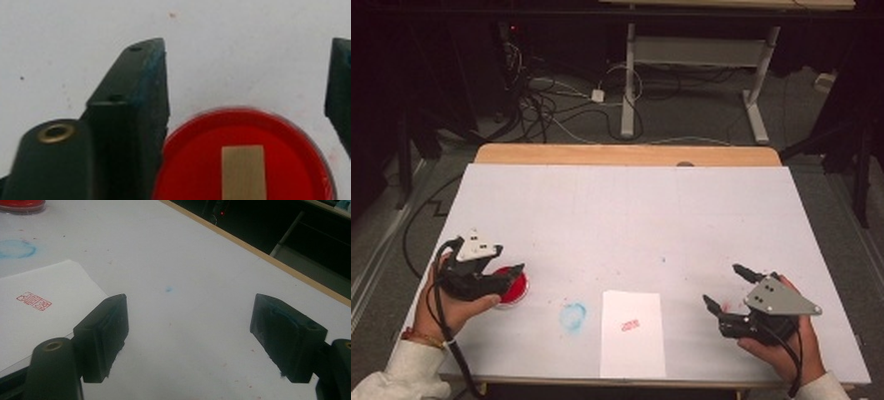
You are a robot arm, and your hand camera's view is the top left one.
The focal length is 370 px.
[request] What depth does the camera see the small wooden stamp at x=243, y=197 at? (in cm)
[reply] The camera is 12.3 cm from the small wooden stamp at x=243, y=197.
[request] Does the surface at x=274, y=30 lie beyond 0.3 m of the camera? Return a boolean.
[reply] false
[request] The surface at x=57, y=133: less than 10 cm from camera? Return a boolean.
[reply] true
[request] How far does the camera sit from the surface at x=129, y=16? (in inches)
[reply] The depth is 8.2 in.
